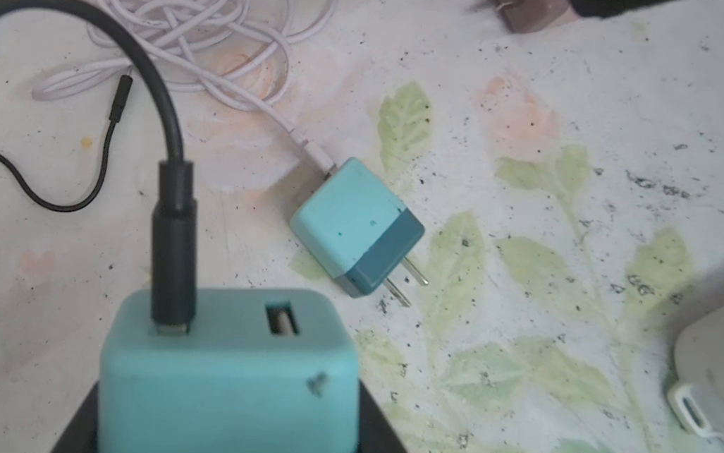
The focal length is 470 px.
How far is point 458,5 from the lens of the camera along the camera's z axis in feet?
0.961

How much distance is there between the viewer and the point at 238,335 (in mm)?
76

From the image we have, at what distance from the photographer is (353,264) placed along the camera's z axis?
21.2 centimetres

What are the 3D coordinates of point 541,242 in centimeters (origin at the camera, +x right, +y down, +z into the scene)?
(8.3, 0.4, 27.1)

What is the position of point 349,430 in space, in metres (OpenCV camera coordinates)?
(-0.003, 0.028, 0.079)

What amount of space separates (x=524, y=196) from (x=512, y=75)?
0.219ft

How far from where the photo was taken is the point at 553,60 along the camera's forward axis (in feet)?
0.986

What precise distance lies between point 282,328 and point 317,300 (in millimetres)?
11

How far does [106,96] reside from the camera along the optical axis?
220 mm

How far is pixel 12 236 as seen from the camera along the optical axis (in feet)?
0.634

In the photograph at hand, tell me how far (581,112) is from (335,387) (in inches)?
10.43

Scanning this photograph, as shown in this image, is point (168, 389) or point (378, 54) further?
point (378, 54)

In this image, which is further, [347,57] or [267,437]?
[347,57]

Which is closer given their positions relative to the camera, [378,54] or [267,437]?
[267,437]

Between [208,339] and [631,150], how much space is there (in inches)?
11.15

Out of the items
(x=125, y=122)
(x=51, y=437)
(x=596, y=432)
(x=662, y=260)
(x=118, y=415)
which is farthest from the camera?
(x=662, y=260)

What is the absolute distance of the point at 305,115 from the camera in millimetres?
250

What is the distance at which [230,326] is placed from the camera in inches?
3.04

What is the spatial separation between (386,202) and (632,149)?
0.503 feet

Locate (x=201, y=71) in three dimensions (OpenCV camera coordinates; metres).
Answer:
(-0.079, -0.072, 0.219)

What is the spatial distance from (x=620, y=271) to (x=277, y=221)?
168 mm

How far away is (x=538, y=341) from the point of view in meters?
0.258

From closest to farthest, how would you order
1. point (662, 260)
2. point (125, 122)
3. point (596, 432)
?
point (125, 122), point (596, 432), point (662, 260)
